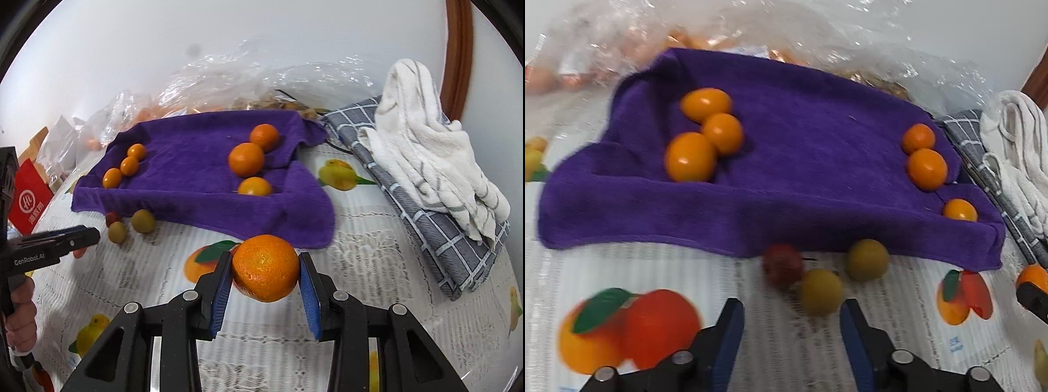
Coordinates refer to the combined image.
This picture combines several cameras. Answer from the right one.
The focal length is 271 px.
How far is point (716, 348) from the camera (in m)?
0.08
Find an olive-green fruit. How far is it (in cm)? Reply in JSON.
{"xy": [821, 292], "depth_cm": 13.7}
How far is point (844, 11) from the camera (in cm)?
25.6
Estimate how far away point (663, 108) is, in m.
0.19
